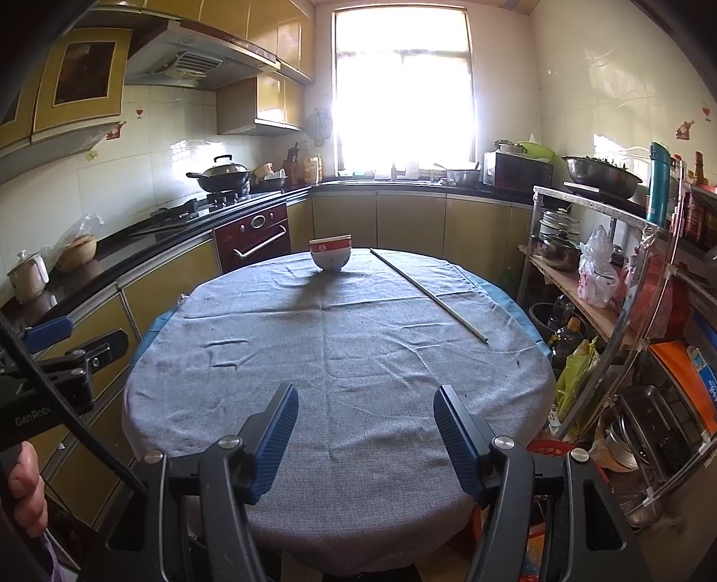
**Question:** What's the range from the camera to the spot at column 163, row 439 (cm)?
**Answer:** I'd say 28.5 cm.

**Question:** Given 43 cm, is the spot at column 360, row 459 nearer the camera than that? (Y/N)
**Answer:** Y.

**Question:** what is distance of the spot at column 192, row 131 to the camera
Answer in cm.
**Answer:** It's about 112.9 cm away.

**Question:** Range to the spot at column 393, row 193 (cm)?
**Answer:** Its depth is about 160.0 cm.

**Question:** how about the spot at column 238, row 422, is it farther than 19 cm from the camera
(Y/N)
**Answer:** Y.

